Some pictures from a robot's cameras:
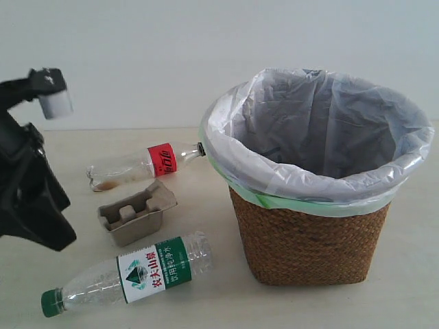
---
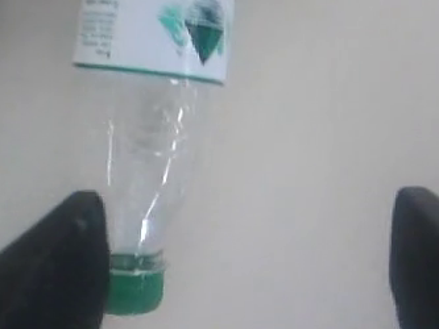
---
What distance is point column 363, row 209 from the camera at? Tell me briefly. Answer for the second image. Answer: 0.325 metres, roughly.
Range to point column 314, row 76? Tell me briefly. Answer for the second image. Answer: Point column 314, row 76 sits about 0.318 metres away.
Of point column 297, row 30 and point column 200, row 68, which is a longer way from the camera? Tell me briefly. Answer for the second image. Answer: Point column 297, row 30, I'd say.
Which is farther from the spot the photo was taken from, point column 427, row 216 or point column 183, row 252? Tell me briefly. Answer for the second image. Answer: Point column 183, row 252 lies farther out.
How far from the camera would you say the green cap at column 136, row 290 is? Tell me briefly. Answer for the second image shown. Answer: I'd estimate 0.280 metres.
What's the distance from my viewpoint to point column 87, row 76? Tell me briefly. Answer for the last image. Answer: Roughly 0.314 metres.
